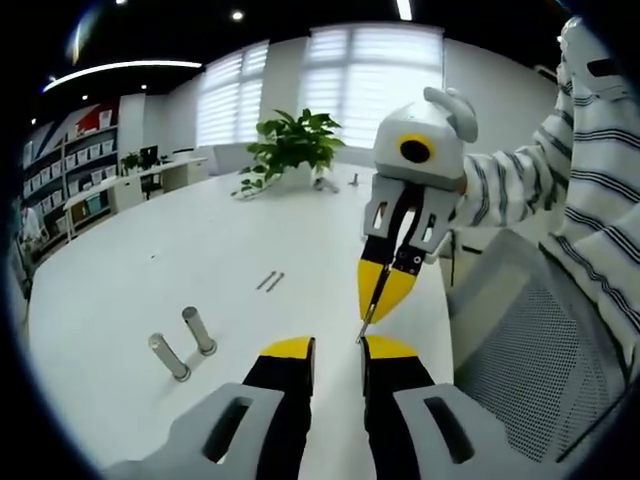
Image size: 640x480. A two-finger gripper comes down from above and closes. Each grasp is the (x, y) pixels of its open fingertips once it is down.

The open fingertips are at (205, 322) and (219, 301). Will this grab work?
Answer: No

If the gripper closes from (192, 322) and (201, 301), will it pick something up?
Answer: No

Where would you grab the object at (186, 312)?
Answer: [[183, 338], [212, 324]]

